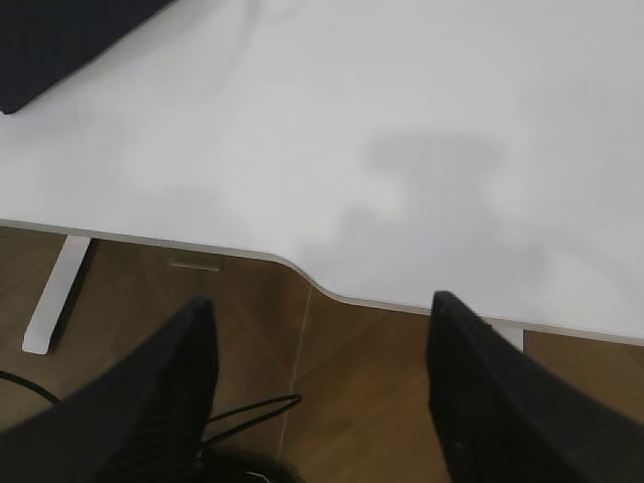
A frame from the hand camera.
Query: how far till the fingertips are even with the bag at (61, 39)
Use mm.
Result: I'd say 364 mm.
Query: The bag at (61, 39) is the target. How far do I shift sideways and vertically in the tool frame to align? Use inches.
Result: You'd move 8.5 in left and 1.6 in up.
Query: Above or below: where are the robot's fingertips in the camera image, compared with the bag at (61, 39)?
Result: The robot's fingertips appear below the bag at (61, 39) in the camera image.
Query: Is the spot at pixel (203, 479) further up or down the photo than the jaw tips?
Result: In the photo, the spot at pixel (203, 479) appears further down.
